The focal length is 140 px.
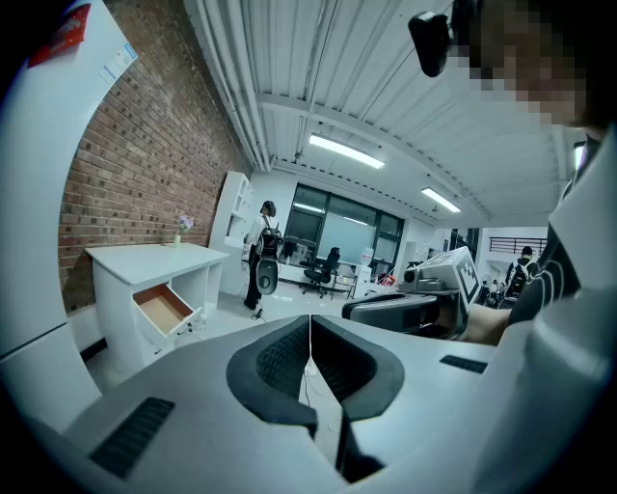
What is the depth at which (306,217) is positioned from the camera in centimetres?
396.6

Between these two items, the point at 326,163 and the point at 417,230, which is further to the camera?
the point at 417,230

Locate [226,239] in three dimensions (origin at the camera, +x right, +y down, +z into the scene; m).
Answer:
(-1.494, -0.083, 2.398)

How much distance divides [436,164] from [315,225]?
3.113 m

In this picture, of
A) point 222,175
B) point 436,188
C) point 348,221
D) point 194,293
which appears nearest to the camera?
point 194,293

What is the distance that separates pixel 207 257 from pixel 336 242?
3.346 m

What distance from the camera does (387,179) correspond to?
10.369ft

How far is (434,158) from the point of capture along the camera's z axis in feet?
6.272

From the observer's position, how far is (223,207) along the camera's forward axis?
2165mm

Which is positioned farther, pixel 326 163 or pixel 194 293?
pixel 326 163

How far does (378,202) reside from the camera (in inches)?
156.16

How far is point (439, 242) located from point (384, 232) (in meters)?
2.349

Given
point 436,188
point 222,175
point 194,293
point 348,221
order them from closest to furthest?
point 194,293
point 222,175
point 436,188
point 348,221

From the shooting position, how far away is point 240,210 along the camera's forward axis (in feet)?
8.433

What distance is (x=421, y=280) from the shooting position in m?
0.172

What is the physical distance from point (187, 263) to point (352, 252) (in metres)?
3.918

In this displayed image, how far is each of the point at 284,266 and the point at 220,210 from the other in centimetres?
210.8

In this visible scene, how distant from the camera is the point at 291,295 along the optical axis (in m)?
2.983

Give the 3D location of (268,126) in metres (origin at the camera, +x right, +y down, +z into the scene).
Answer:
(-0.761, -2.156, 2.205)

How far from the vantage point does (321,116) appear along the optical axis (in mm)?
1619

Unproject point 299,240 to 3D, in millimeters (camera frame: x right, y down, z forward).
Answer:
(-290, -101, 3951)

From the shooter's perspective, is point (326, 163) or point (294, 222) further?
point (294, 222)

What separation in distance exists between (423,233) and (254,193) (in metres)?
5.252
